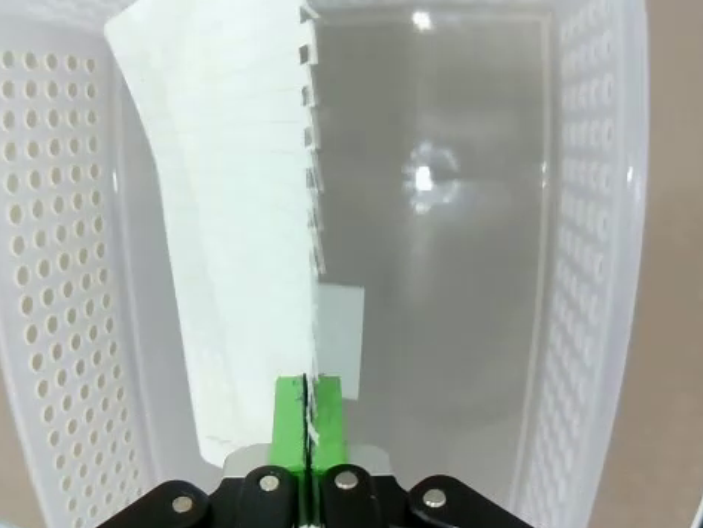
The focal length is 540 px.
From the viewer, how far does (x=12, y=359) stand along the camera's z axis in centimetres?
17.7

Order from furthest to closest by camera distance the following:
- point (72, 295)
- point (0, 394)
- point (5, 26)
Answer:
point (0, 394), point (72, 295), point (5, 26)

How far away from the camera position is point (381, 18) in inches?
7.53

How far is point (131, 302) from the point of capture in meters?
0.243

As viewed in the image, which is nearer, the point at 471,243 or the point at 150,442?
the point at 471,243

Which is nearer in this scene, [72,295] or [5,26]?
[5,26]

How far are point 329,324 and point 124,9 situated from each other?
0.489 feet

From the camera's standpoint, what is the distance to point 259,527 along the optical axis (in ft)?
0.277

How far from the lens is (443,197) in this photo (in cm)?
20.3

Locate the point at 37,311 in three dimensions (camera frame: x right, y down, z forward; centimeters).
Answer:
(-12.5, 1.9, 19.0)

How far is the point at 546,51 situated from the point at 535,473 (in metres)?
0.166

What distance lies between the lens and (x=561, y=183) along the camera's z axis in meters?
0.188

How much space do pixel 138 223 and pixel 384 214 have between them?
111 mm

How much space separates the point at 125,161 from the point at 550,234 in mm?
182

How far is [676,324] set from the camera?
0.644 ft

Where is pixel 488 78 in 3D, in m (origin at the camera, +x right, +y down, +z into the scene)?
(0.051, -0.069, 0.190)

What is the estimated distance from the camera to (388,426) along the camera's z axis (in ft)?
0.751

